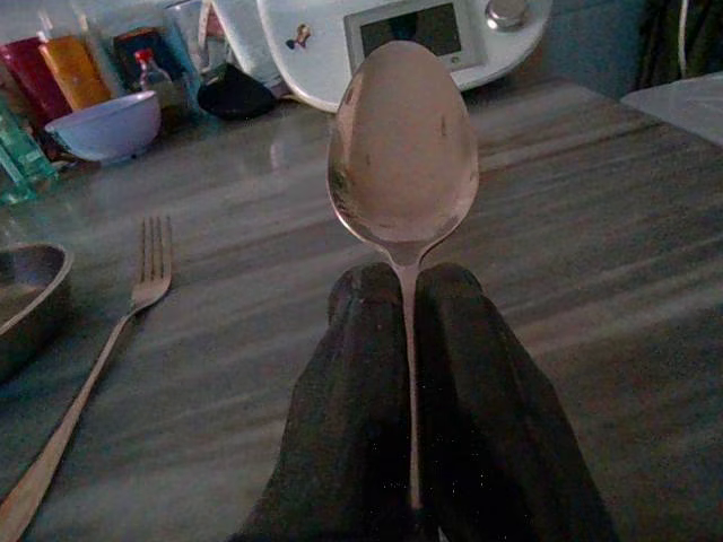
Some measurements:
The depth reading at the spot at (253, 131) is 0.550 meters.
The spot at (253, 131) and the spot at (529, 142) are 0.345 meters apart.
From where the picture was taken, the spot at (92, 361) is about 0.216 meters away.
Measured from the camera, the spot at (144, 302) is 0.253 meters away.
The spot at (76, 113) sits 0.613 meters from the camera.
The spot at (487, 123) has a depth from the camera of 0.375 meters.
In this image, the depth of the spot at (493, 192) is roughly 0.267 meters.
